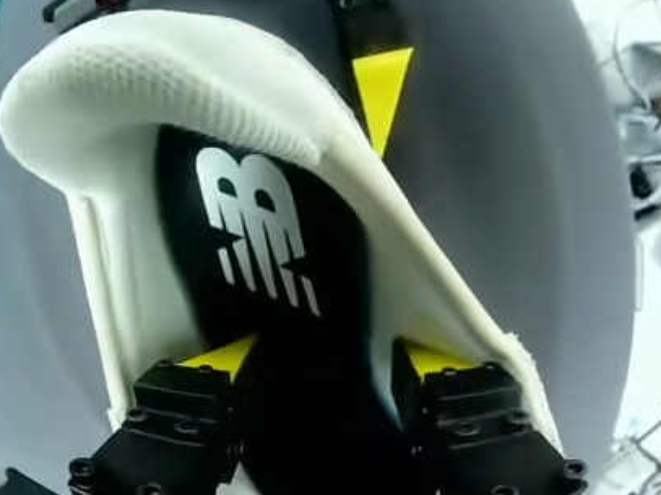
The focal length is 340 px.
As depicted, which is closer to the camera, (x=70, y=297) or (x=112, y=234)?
(x=112, y=234)

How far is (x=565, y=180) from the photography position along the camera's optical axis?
14.4cm

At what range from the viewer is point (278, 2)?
0.129 m

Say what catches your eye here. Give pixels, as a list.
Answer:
- black insole (255, 232)

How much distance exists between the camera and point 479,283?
0.501 ft

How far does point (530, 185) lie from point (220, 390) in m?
0.155

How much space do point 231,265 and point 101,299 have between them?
4.7cm

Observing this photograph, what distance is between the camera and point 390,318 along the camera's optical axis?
0.358ft

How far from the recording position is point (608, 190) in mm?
145

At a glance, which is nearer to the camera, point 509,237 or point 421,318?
point 421,318

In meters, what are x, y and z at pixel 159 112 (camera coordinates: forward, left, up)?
(0.060, 0.035, 0.027)

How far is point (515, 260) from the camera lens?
0.151 metres

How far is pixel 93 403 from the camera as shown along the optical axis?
0.171 metres

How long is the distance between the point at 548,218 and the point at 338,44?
0.432 ft

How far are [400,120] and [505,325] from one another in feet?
0.375

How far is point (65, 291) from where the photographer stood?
15.7 centimetres

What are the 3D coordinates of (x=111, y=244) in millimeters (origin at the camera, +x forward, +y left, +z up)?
(79, 59, -1)

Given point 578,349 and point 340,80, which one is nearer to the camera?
point 340,80
